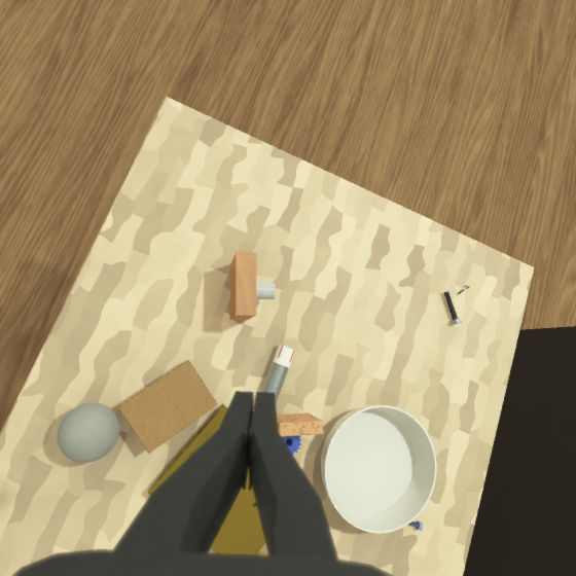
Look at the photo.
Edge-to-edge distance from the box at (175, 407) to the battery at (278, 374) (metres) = 0.046
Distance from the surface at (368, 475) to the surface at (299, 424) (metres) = 0.135
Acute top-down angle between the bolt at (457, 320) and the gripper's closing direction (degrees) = 71
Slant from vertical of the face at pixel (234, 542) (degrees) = 90
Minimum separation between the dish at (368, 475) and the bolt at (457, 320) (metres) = 0.138
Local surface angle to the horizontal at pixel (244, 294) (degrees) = 0
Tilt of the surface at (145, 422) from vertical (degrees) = 90
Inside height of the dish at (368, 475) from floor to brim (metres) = 0.034
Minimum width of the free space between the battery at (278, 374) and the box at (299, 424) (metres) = 0.009
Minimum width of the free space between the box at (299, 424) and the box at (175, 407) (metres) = 0.064
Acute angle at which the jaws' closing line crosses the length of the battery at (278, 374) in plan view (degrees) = 71
